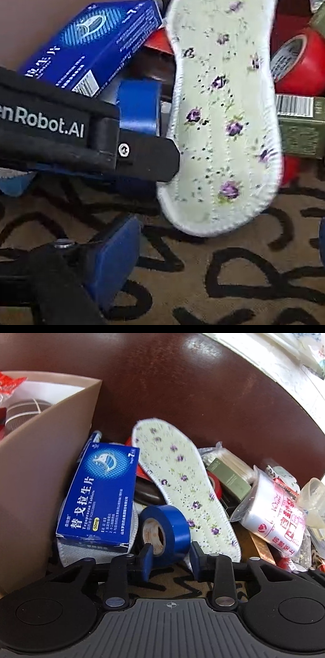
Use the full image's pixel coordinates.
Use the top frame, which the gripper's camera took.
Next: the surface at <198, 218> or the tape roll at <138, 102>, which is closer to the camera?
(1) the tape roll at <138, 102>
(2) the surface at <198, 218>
(2) the surface at <198, 218>
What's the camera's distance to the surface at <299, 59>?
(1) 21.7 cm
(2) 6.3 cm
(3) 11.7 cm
(1) 21.7 cm
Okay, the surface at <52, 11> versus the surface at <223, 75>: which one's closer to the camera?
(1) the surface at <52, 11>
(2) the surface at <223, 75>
(2) the surface at <223, 75>
